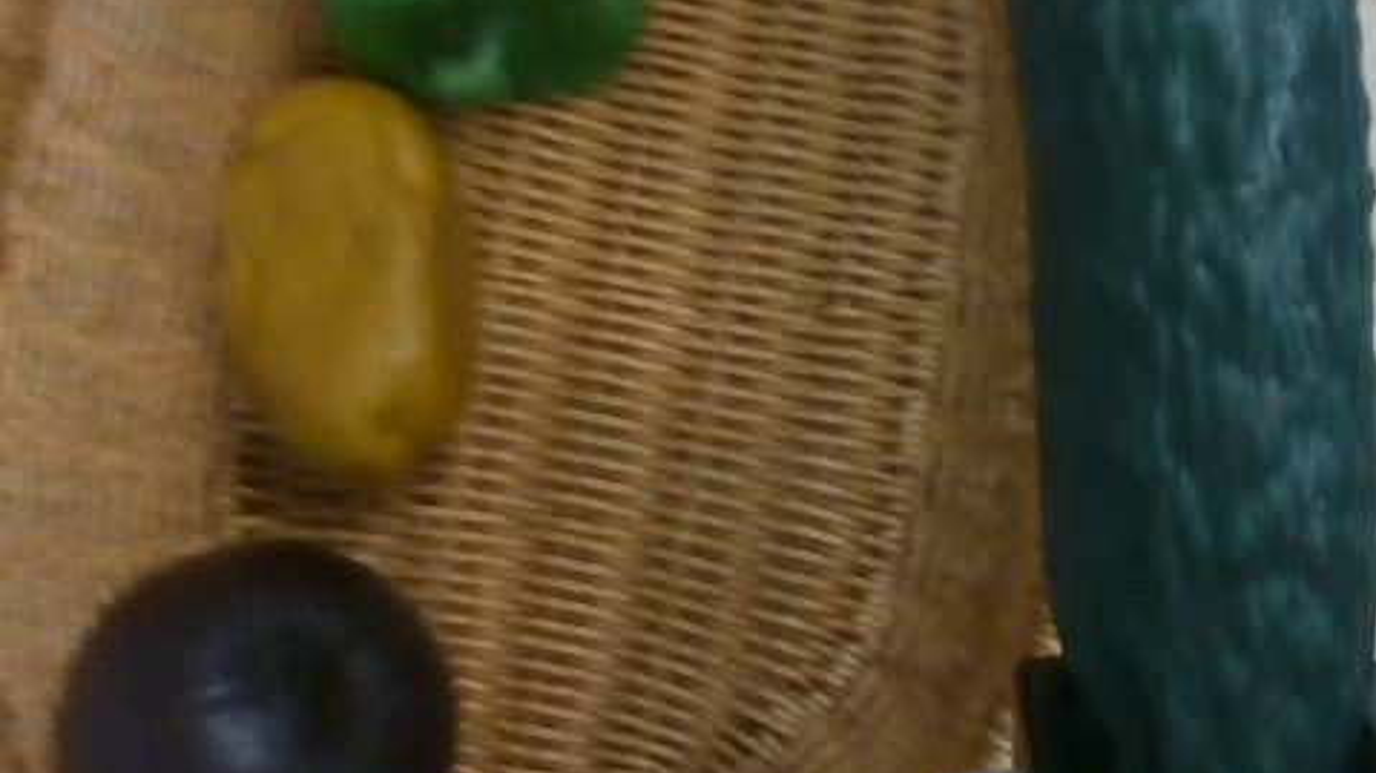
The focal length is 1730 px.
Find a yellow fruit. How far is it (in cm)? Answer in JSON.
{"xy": [349, 268], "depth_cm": 38.2}
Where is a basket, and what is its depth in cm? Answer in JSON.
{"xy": [745, 412], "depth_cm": 42.4}
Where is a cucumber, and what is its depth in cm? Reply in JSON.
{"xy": [1196, 326], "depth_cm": 14.3}
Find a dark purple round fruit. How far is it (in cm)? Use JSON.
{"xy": [257, 731], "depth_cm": 35.6}
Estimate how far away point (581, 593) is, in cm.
41.9
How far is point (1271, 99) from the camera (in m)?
0.14
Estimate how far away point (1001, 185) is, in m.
0.43
